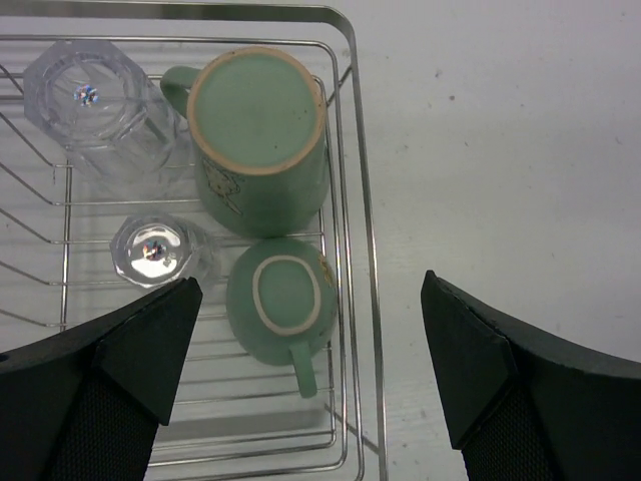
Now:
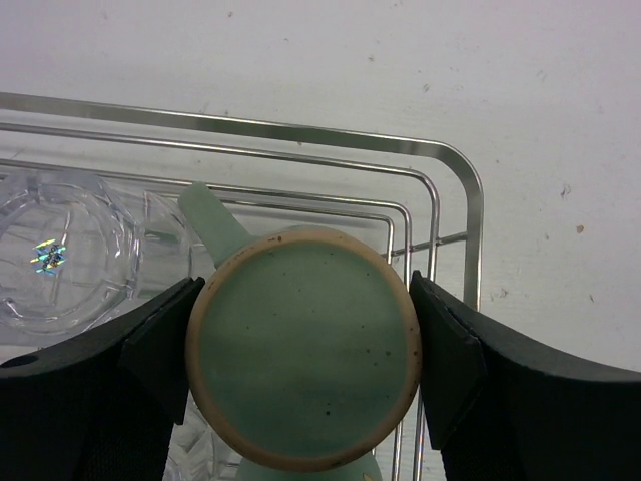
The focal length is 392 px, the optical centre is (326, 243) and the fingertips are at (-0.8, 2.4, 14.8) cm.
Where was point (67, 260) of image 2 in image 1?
[98, 97]
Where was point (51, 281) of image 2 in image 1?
[90, 111]
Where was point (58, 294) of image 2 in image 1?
[96, 117]
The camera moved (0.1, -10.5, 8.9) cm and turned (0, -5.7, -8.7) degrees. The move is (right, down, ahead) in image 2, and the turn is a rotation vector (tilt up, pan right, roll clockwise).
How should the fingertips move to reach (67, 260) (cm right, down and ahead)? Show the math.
Same point in image 1: (98, 97)
Lens distortion: small
With the camera's turn undone = (98, 97) rotated by (0, 5.7, 8.7) degrees = (170, 76)
Parallax in y = 76 − 260 = -184 px
Pixels from centre = 76 − 243 = -167 px
Depth = (focal length × move down − pixels from centre × move ahead) / parallax = (392 × (-10.5) − (-167) × 8.9) / (-184) = (-4116 − (-1486.3)) / (-184) = -2629.7 / (-184) = 14.3 cm
Right of the camera ≈ -9.6 cm
Down from the camera ≈ 0.6 cm
From the fingertips = (right, down, depth) − fingertips = (-9.6, 0.6, 14.3) − (-0.8, 2.4, 14.8) = (-8.8, -1.8, -0.5) cm
Between the fingers? no
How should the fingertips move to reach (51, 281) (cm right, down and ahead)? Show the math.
Same point in image 1: (90, 111)
Lens distortion: small
With the camera's turn undone = (90, 111) rotated by (0, 5.7, 8.7) degrees = (161, 88)
Parallax in y = 88 − 281 = -193 px
Pixels from centre = 88 − 243 = -155 px
Depth = (focal length × move down − pixels from centre × move ahead) / parallax = (392 × (-10.5) − (-155) × 8.9) / (-193) = (-4116 − (-1379.5)) / (-193) = -2736.5 / (-193) = 14.2 cm
Right of the camera = (x − centre x) × depth / focal length = (51 − 326) × 14.2 / 392 = -10.0 cm
Down from the camera = (y − centre y) × depth / focal length = (281 − 243) × 14.2 / 392 = 1.4 cm
From the fingertips = (right, down, depth) − fingertips = (-10.0, 1.4, 14.2) − (-0.8, 2.4, 14.8) = (-9.2, -1.0, -0.6) cm
Between the fingers? no
